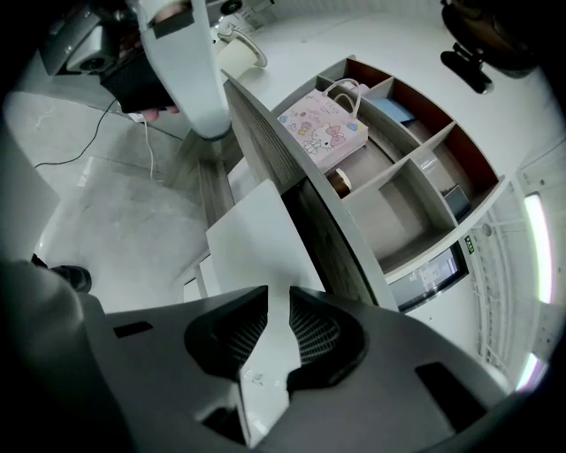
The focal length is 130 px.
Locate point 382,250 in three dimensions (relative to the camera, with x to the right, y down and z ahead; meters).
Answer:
(0.369, 0.100, 0.411)

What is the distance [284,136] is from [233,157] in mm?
778

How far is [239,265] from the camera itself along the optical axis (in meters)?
0.132

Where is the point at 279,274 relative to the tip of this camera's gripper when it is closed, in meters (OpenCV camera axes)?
(0.005, -0.006, 0.010)

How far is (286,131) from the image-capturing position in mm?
121

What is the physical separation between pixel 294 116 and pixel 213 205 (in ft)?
1.865

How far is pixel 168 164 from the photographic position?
660 millimetres

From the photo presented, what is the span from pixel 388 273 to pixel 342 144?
446mm

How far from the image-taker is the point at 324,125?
17.79 inches

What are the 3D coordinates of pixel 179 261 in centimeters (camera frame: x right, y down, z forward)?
(-52.5, 19.8, 58.3)

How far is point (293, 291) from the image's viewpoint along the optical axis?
0.095 metres

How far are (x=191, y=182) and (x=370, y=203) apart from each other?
102.9cm

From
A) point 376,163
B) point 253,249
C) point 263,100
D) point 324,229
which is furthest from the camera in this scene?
point 263,100

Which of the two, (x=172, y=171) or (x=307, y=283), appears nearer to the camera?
(x=307, y=283)

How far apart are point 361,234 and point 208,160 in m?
0.882

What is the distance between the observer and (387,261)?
382 millimetres

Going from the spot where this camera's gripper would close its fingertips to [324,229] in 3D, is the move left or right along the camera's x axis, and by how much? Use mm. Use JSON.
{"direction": "right", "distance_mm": 58}

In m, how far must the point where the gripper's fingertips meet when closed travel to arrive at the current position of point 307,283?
0.030

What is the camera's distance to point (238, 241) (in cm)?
13.8

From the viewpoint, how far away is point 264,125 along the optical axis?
203 millimetres

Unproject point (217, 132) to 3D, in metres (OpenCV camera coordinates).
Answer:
(-0.041, -0.058, 0.071)

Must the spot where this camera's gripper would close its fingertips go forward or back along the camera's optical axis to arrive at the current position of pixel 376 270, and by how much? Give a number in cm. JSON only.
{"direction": "back", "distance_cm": 3.2}

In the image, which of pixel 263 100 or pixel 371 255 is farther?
pixel 263 100

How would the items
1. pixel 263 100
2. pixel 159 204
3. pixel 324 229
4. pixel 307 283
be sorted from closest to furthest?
pixel 307 283 → pixel 324 229 → pixel 159 204 → pixel 263 100

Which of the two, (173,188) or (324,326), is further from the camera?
(173,188)

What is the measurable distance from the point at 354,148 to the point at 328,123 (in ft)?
0.469

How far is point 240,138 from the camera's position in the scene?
9.30 inches
